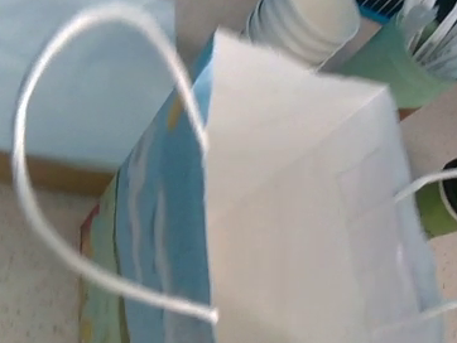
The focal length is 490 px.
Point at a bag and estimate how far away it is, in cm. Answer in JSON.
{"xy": [316, 177], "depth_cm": 32.8}
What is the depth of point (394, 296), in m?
0.269
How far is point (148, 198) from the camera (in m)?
0.249
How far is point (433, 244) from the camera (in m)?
0.700
